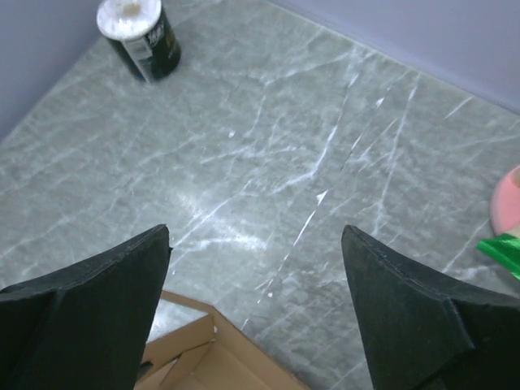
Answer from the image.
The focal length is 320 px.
Of the two upright gridlines in a rule-of-thirds overlay, which one, left or right, is closer to the green snack packet at [502, 248]?

right

To centre the green snack packet at [502, 248], which direction would be productive to pan, right or left?

right

